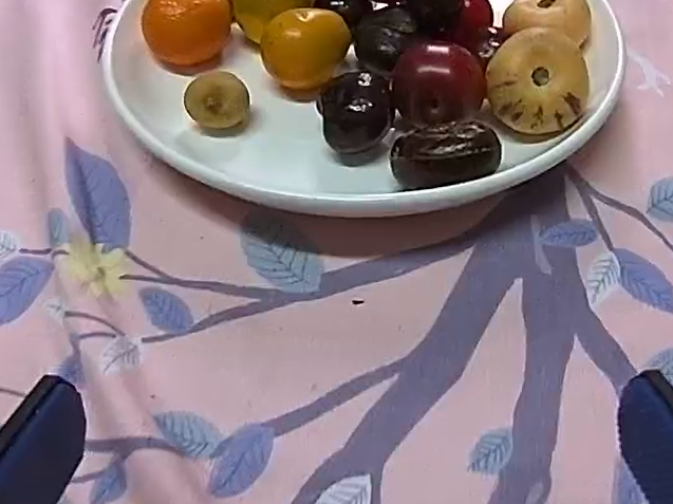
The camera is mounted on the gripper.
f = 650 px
Operator: If you spun the picture half a turn, which of the speckled tan fruit at pixel (534,78) or the dark fruit at pixel (441,155) would sit higher in the frame?
Robot: The dark fruit
Operator: If the image were displayed upside down on a monitor, which of the dark fruit at pixel (441,155) or the speckled tan fruit at pixel (534,78) would a viewer see further down the screen?
Robot: The speckled tan fruit
